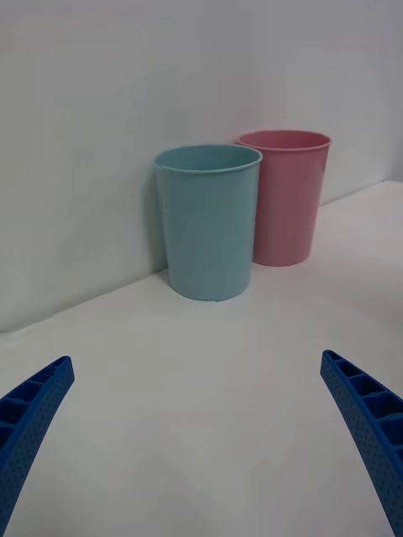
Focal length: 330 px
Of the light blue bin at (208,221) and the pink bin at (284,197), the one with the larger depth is the pink bin.
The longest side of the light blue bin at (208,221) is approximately 26.9 centimetres.
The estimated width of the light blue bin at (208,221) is 15.2 centimetres.
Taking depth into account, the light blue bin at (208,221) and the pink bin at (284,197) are 16.6 centimetres apart.
